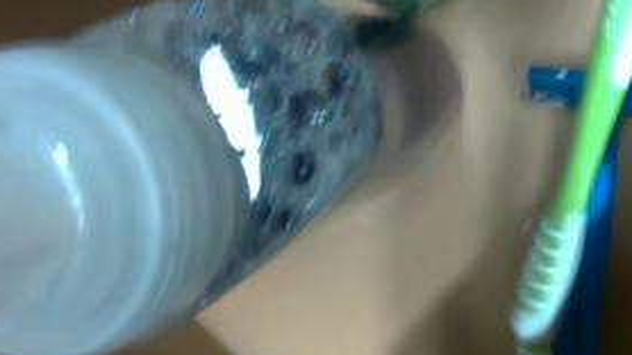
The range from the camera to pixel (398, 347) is 22.2 centimetres.
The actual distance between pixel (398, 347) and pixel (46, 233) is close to 15.0 centimetres.
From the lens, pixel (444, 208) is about 21.0 centimetres away.
